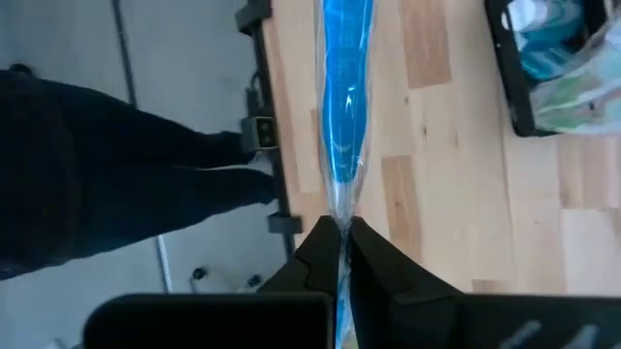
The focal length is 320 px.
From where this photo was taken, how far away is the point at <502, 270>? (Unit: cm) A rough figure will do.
About 35 centimeters.
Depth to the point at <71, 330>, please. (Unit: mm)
The camera is 2546 millimeters from the point at <71, 330>.
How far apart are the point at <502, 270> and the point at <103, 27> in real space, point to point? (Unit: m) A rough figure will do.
Roughly 2.40 meters.
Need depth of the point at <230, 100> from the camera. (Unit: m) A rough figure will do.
About 1.56 meters from the camera.
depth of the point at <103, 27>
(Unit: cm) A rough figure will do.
Roughly 193 centimeters.
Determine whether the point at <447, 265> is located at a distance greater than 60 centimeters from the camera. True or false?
false
